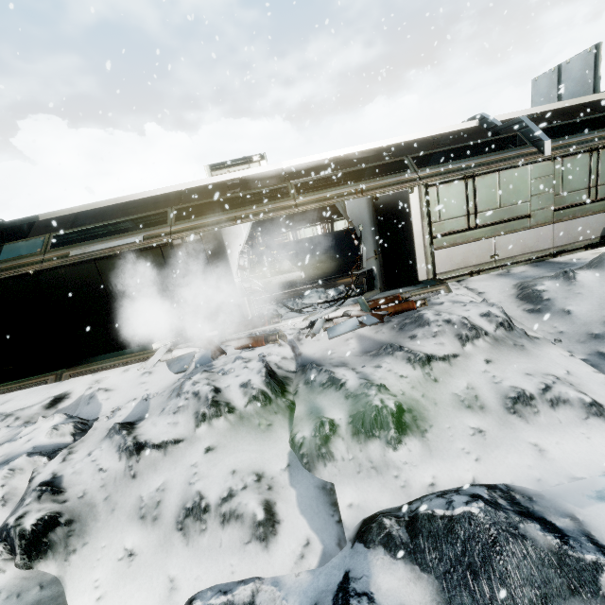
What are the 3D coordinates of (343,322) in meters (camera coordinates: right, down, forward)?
(1.00, 0.49, 7.36)

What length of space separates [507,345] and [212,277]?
6988 mm

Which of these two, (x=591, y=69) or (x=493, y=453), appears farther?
(x=591, y=69)

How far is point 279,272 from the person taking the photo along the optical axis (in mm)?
15797

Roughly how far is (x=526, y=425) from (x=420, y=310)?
3.00 metres

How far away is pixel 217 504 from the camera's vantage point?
12.8 ft

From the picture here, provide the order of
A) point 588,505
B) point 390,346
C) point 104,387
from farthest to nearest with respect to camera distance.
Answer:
point 104,387, point 390,346, point 588,505

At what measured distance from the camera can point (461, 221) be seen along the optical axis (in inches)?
338

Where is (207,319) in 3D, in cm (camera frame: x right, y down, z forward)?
(-281, 49, 895)

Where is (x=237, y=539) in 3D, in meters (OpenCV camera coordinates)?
(-0.78, 2.86, 3.65)

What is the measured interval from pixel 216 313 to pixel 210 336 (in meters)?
0.85

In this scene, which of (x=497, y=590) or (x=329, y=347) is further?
(x=329, y=347)

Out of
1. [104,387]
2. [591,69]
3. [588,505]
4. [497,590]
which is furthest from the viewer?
[591,69]

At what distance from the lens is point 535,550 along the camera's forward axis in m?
2.89

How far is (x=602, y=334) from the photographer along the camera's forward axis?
18.5 feet

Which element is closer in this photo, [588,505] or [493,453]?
[588,505]

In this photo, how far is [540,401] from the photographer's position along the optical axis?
4.53 m

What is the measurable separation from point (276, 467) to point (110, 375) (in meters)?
5.64

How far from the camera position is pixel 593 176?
8.57 meters

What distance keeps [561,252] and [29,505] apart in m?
13.1

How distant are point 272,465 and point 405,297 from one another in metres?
5.51

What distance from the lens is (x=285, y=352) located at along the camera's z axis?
6.96 meters

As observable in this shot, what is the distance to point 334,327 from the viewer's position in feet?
24.1
